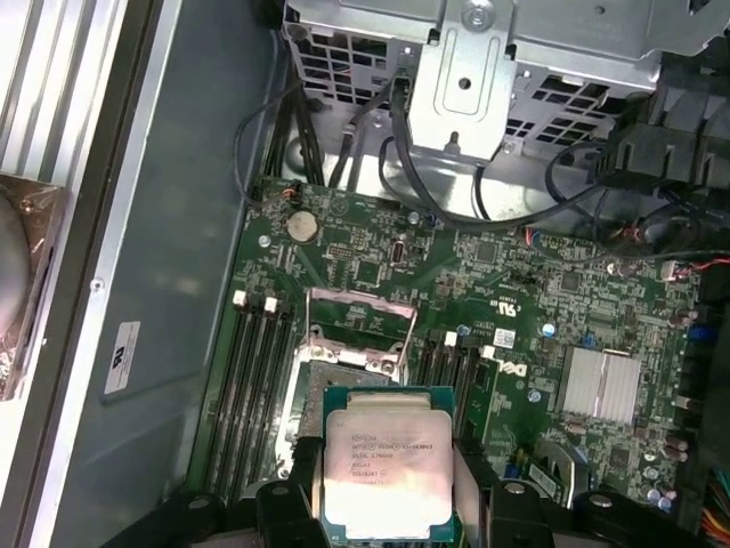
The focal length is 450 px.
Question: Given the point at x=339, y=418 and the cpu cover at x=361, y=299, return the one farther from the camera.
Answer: The cpu cover at x=361, y=299.

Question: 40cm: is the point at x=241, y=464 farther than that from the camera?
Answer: Nope.

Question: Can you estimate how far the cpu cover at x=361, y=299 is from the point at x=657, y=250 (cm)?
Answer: Approximately 19.9cm.

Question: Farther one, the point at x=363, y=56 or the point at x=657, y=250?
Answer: The point at x=657, y=250.

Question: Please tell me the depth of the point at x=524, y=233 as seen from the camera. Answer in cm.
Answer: Approximately 28.5cm.

